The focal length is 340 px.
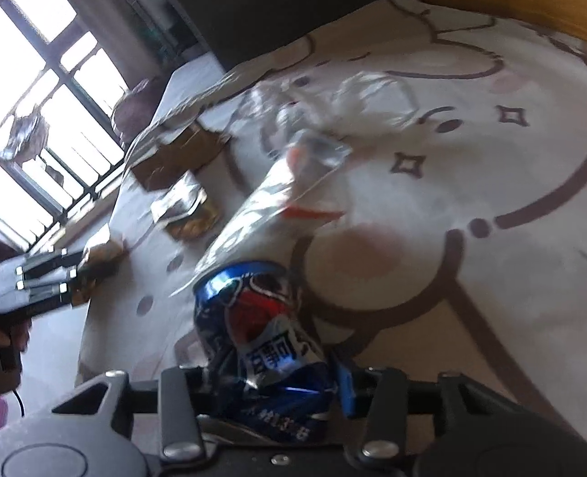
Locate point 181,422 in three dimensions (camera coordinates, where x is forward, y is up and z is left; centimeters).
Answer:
(6.2, -3.9, 2.4)

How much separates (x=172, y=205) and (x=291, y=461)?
29.6 cm

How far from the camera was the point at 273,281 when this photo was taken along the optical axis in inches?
5.33

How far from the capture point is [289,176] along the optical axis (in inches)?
7.07

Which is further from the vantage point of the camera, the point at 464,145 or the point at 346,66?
the point at 346,66

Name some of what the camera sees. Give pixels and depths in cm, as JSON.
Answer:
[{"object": "crushed blue cola can", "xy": [258, 317], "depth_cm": 12.8}]

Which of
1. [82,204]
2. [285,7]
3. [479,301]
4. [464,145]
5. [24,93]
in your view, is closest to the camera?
[479,301]

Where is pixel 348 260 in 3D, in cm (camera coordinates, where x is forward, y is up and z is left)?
(20.7, -1.3, -3.4)

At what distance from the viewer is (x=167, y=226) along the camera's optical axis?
11.55 inches

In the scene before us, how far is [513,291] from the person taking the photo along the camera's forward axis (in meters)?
0.144

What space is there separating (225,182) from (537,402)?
1.050 feet

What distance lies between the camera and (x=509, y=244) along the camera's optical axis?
0.527ft

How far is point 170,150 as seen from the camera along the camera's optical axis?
14.12 inches

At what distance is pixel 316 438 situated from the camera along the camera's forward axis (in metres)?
0.111

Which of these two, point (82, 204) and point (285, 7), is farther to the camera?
point (82, 204)

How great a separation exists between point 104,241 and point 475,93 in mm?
400

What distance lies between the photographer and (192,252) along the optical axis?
289 mm

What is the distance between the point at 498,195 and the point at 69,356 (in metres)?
1.735
